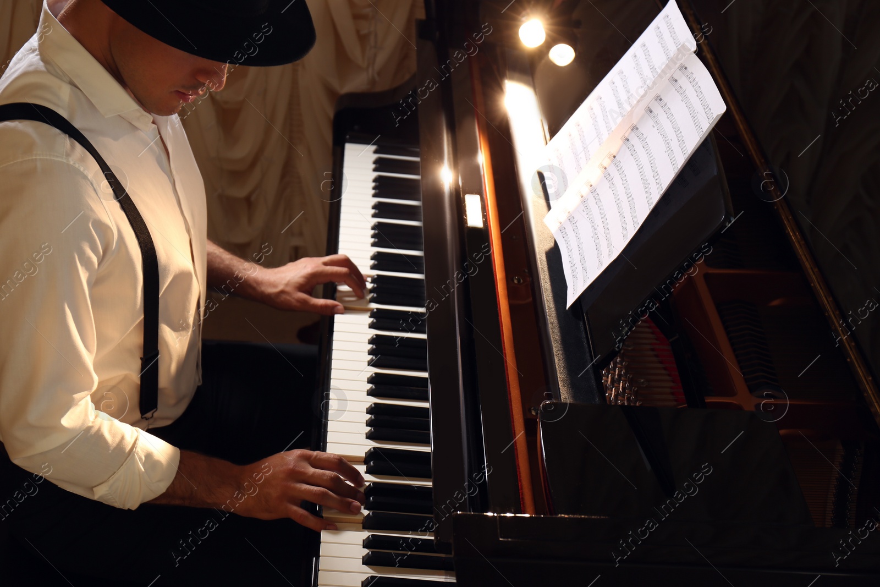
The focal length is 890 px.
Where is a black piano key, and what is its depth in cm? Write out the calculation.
Location: (408, 560)
Endpoints: (363, 559), (452, 564)
Span in pixels = √((452 - 363)² + (564 - 559)²) = 89 px
Real span ≈ 10.0 cm
Depth = focal length · real span / span in pixels = 890 · 10.0 / 89 = 100.0 cm
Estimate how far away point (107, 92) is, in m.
1.041
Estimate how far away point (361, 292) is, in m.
1.285
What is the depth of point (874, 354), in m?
0.992
